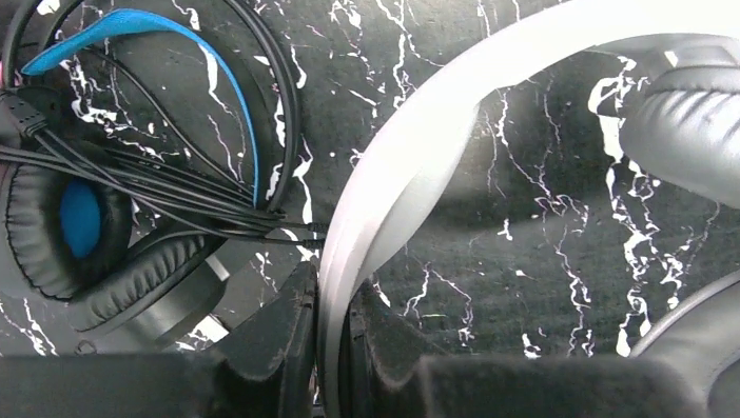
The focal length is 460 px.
How far is the surface at (131,261) from me, looking through this camera? In millimeters, please. A rough figure will do. Use a full sentence.
The camera depth at the surface at (131,261) is 242 millimetres.
Camera-to-surface at (600,297) range? In millimeters, please. A rough figure will do. Use a full sentence.
The camera is separated from the surface at (600,297) by 323 millimetres.
The black-and-blue headset at (80,220) is how far from the camera? In millimeters, please. A rough figure will do. Use a full sentence.
The depth of the black-and-blue headset at (80,220) is 268 millimetres.
For this image, determine the depth of the surface at (110,311). In millimeters, please. A rough figure will do. Use a full sentence.
Measured from the camera, the surface at (110,311) is 237 millimetres away.
How far do you reckon the surface at (131,261) is from the black-and-blue headset at (80,220)? In millimeters, please. A rough figure will do. Use a full sentence.
The distance of the surface at (131,261) from the black-and-blue headset at (80,220) is about 57 millimetres.
